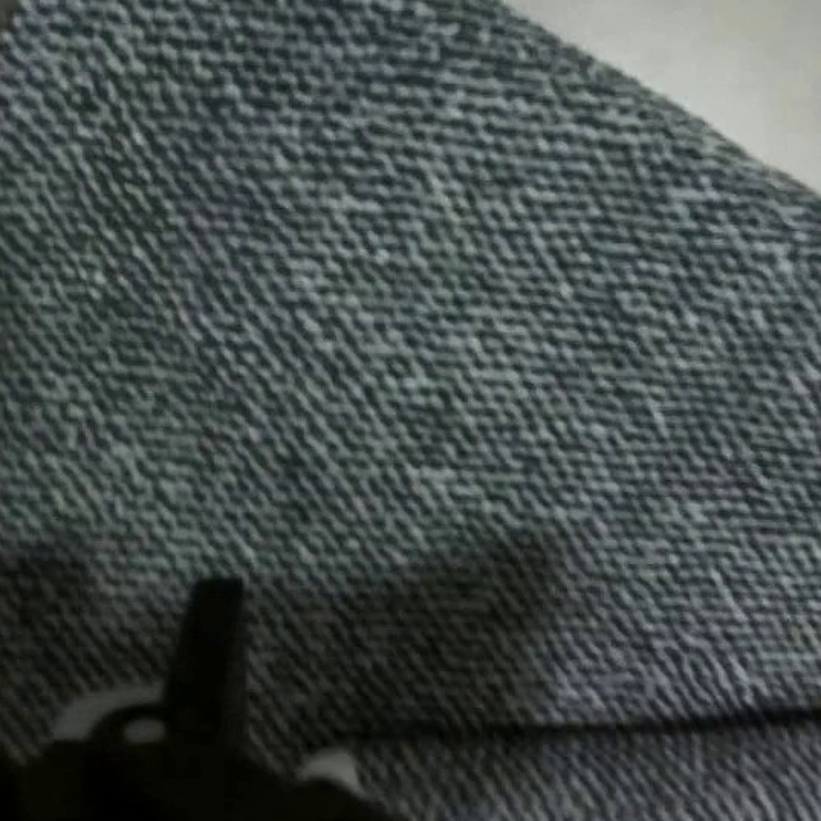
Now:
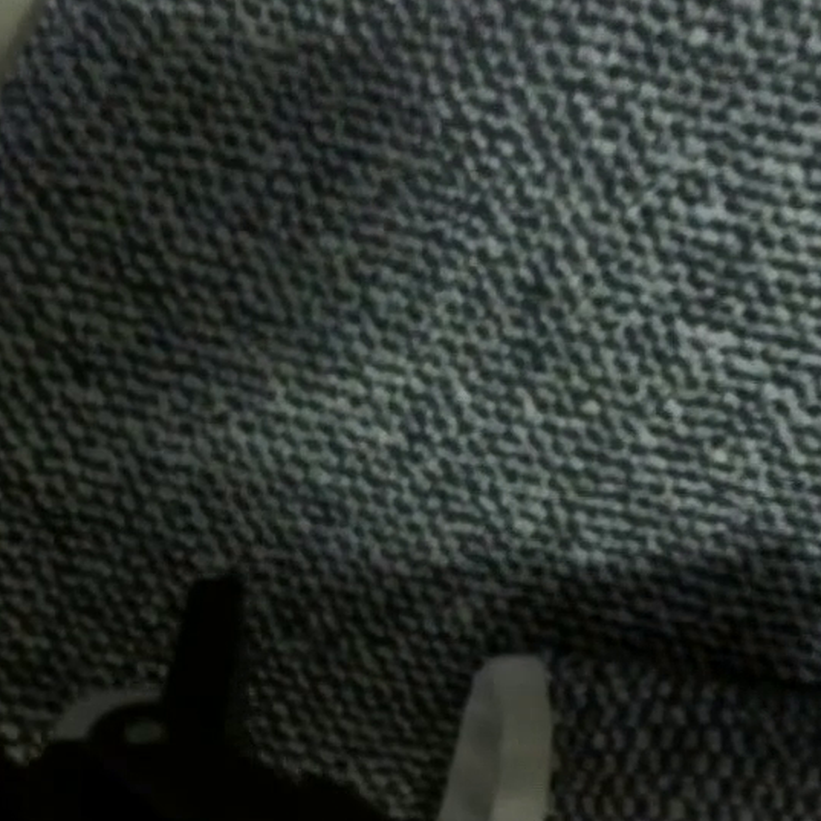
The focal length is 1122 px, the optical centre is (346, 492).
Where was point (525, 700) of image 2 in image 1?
hidden
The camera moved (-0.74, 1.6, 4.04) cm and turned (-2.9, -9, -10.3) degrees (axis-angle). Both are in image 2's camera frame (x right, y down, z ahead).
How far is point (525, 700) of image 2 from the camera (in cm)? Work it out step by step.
In image 1: hidden, so can't triangulate
Depth by eye ≈ 16.6 cm
